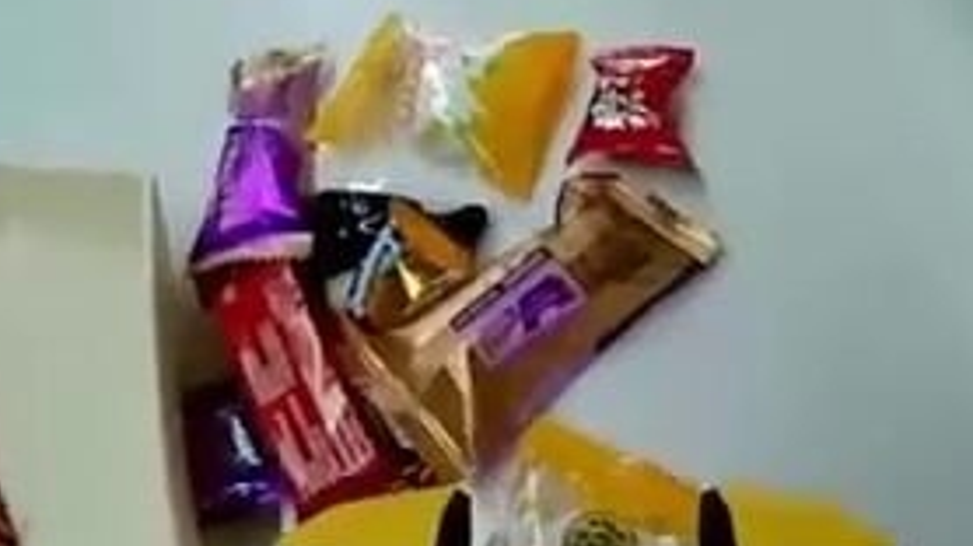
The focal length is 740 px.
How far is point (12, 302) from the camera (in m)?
0.198
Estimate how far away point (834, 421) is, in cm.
14.9
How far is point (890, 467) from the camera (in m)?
0.141
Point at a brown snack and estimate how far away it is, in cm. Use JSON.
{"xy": [484, 358], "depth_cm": 15.6}
